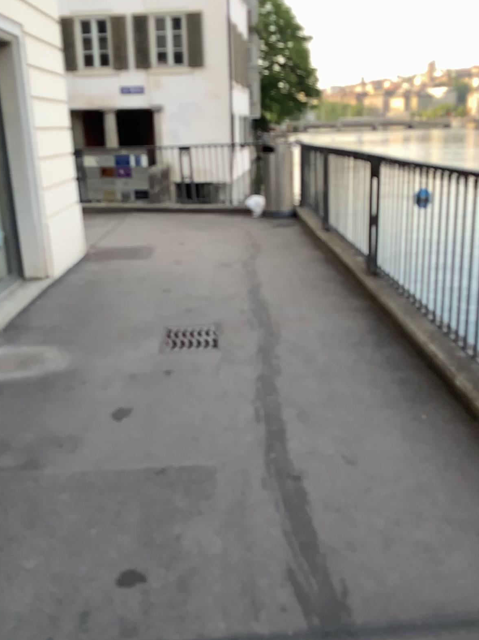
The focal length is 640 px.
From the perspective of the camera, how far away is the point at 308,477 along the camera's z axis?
261 cm

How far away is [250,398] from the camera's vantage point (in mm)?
3391

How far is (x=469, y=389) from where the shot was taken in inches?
121

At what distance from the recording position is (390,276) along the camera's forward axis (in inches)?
191

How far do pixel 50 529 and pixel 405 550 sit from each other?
1.25m

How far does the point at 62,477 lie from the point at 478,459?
5.70 feet

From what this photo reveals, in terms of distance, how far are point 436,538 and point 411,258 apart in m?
2.43

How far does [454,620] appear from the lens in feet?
6.08

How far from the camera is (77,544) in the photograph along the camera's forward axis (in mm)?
2262

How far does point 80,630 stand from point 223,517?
665 millimetres

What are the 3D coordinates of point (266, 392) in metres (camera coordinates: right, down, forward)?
(0.14, 0.39, 3.45)

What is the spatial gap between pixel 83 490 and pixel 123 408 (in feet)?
2.59

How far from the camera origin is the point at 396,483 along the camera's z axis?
2.54 m

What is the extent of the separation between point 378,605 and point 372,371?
188cm

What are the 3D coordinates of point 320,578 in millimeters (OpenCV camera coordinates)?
(259, 819, 2051)

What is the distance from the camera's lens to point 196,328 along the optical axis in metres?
4.63

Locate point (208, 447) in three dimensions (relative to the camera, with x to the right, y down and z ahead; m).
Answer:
(-0.14, 0.57, 2.91)

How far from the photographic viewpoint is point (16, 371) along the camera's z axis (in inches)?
153
